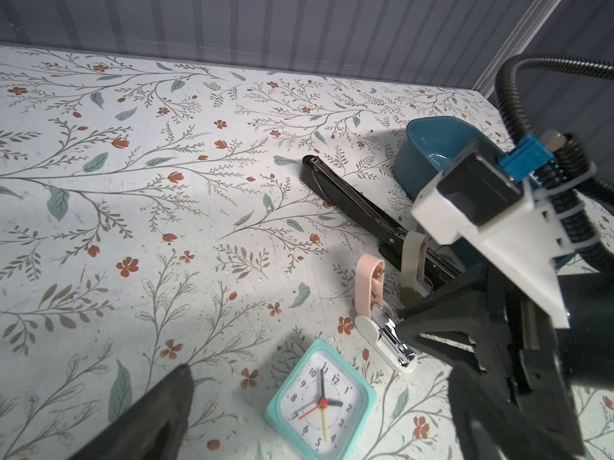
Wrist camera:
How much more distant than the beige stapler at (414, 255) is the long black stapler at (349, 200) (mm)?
68

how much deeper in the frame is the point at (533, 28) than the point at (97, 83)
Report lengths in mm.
271

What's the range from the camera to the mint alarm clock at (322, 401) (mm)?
181

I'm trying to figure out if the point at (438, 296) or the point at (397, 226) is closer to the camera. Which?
point at (438, 296)

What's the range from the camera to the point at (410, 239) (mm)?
233

